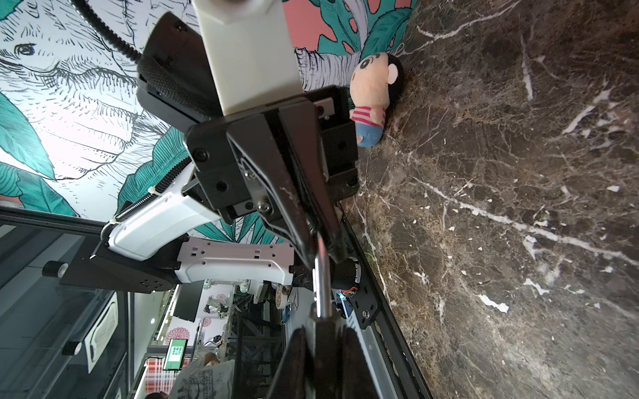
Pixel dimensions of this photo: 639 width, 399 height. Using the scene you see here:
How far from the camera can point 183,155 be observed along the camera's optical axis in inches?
24.52

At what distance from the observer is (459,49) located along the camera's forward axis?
366 millimetres

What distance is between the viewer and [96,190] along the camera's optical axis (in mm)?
624

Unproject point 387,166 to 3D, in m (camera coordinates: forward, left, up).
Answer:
(0.480, -0.139, 0.061)

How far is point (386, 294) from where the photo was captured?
0.400 m

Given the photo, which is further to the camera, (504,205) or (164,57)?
(504,205)

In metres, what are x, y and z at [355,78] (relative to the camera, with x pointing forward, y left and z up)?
(0.488, -0.075, 0.232)

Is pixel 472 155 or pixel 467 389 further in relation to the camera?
pixel 472 155

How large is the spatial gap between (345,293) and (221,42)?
0.457 metres

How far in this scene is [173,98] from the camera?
0.594 feet

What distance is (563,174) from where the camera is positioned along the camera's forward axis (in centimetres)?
21.5

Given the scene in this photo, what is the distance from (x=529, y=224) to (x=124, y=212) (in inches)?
19.79

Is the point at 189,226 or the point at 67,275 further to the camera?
the point at 67,275

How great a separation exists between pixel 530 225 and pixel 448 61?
0.280 metres

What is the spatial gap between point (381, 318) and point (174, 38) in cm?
43.2

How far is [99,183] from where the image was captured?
2.028 feet

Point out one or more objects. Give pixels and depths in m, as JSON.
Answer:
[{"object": "padlock", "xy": [324, 351], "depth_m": 0.072}]

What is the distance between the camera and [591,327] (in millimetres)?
176
